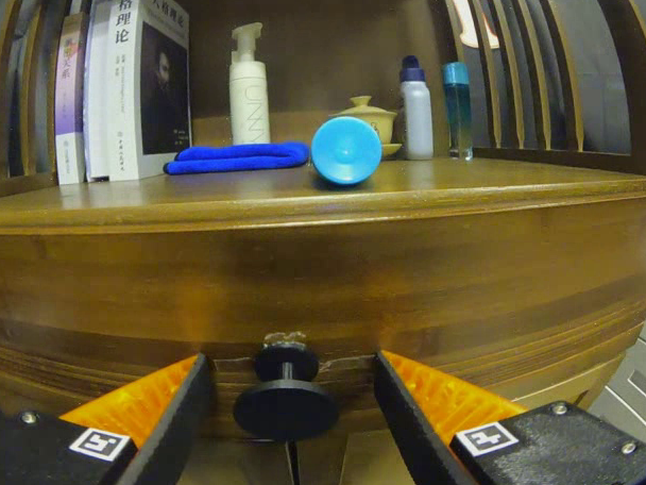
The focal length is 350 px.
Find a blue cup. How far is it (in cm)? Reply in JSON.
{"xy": [345, 151], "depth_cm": 14.7}
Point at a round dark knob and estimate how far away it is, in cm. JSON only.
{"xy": [286, 402], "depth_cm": 10.3}
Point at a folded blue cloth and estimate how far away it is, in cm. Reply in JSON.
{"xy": [238, 159], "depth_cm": 32.6}
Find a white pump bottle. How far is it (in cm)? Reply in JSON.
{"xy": [249, 88], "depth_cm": 36.1}
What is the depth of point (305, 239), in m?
0.129
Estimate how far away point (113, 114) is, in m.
0.302
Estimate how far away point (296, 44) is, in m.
0.445
